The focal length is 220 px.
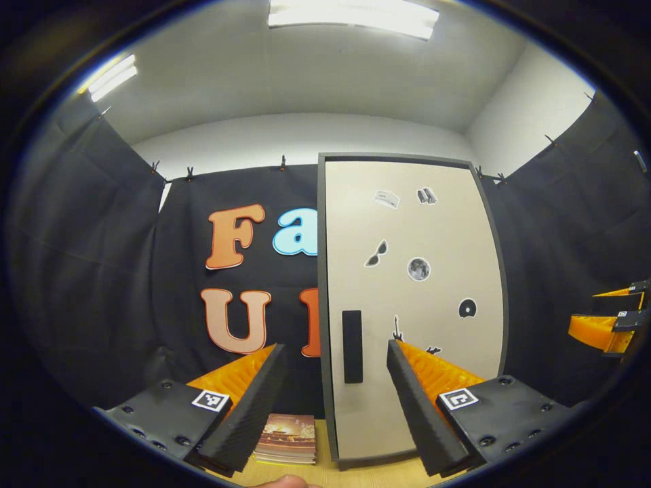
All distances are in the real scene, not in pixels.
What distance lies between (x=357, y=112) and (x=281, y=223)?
70.39 inches

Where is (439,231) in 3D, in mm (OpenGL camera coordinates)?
(217, 28, -371)

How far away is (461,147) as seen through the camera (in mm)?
1780

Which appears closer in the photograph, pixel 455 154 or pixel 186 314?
pixel 186 314

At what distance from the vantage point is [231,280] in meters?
0.80

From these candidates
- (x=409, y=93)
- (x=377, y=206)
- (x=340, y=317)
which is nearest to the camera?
(x=340, y=317)

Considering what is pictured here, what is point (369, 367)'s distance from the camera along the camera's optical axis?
297 mm

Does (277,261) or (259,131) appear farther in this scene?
(259,131)

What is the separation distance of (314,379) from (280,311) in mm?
325

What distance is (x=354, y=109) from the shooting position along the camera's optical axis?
5.894 feet

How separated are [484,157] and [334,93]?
67.54 inches

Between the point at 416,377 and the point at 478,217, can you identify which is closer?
the point at 416,377

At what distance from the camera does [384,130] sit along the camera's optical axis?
1.76 metres

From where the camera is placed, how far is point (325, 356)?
30.7 centimetres

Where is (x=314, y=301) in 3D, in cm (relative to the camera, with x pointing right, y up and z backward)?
(-3.9, -23.8, -75.6)

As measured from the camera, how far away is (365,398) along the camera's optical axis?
0.910 feet

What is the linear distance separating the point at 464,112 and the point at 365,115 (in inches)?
45.16

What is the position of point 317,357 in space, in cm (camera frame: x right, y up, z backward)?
(-3.3, -46.8, -68.7)

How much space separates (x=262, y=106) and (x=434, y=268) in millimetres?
2278

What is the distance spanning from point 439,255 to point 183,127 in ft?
9.34

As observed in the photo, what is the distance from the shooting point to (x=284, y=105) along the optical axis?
1.72m

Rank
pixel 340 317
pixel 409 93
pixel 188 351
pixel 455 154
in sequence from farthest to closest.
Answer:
1. pixel 455 154
2. pixel 409 93
3. pixel 188 351
4. pixel 340 317

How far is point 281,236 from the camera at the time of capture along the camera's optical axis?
0.87m
